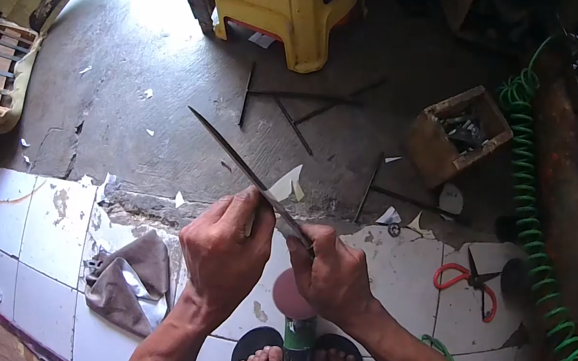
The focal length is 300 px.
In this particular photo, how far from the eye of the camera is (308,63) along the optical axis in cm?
72.1

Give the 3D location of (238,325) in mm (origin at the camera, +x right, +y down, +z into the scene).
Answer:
(-105, 311, 578)

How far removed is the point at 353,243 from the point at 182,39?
78.2 centimetres

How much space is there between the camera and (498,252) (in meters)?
0.58

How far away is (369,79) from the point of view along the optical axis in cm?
75.4

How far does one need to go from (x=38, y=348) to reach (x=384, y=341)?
87.5 centimetres

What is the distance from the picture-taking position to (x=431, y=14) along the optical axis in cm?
74.3

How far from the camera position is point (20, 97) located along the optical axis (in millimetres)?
720

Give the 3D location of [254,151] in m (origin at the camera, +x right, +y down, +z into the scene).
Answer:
(-0.082, -0.070, 0.697)

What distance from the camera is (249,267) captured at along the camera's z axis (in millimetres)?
274

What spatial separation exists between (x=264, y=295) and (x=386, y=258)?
0.28m

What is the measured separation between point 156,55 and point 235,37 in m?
0.26

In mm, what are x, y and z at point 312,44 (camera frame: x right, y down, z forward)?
(62, -333, 673)

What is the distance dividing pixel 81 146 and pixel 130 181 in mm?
240

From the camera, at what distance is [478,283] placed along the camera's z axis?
0.57m

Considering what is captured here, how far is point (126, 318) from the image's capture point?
1.842 feet

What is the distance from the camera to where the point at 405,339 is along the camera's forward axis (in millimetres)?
307

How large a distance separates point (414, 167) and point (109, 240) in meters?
0.77
